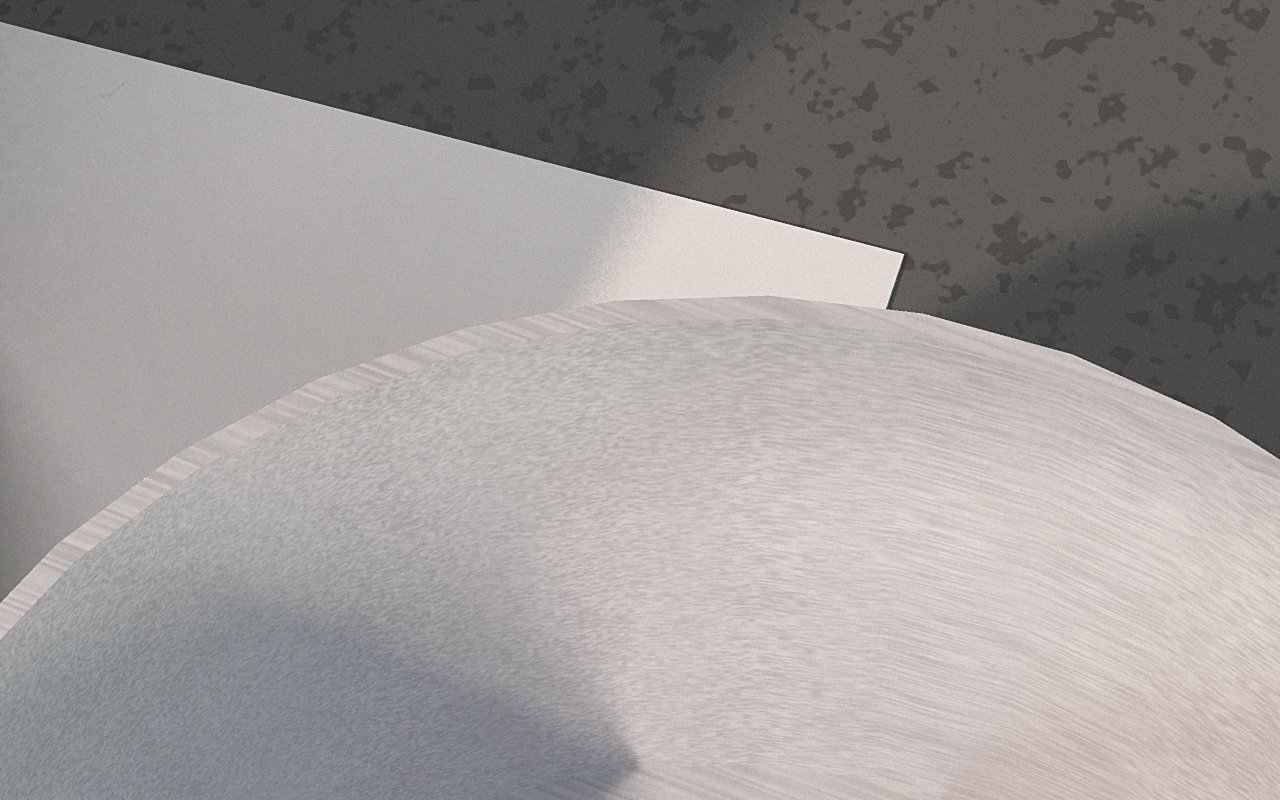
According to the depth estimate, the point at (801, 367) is 19.9 inches from the camera.
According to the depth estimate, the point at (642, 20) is 26.0 inches from the camera.
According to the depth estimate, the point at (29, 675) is 19.3 inches from the camera.
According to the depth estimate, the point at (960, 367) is 19.7 inches from the camera.
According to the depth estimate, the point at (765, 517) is 21.1 inches from the camera.
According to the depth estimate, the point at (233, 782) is 21.6 inches from the camera.
